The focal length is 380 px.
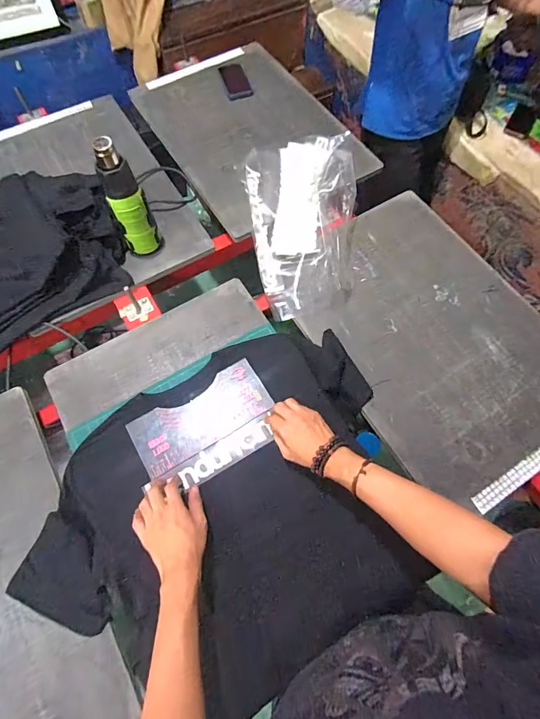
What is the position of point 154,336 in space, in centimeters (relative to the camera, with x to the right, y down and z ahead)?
(-24.3, -4.8, 79.7)

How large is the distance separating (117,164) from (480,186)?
3.953 ft

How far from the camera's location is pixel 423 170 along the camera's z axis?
4.899 ft

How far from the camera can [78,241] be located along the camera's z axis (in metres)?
0.786

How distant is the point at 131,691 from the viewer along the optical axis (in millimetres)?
565

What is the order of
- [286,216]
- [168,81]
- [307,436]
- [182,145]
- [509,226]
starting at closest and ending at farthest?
[307,436] → [286,216] → [182,145] → [168,81] → [509,226]

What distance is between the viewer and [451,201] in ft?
4.761

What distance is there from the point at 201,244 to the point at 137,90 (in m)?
0.625

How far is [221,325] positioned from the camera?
0.809m

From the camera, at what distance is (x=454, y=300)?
834 millimetres

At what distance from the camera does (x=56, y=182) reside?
31.47 inches

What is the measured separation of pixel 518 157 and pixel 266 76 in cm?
85.8

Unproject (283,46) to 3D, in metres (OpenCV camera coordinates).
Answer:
(0.058, -1.394, 1.670)

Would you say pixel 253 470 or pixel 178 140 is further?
pixel 178 140

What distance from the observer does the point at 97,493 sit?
662 millimetres

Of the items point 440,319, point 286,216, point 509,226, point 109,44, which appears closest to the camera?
point 440,319

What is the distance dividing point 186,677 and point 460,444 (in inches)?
22.30

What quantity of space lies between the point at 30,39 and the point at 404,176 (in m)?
1.497

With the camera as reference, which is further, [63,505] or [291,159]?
[291,159]

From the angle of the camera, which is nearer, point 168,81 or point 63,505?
point 63,505

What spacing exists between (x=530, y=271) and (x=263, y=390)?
1.117 metres

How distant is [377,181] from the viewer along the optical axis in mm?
1313

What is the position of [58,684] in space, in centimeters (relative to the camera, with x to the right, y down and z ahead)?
(-31.8, 48.8, 57.5)
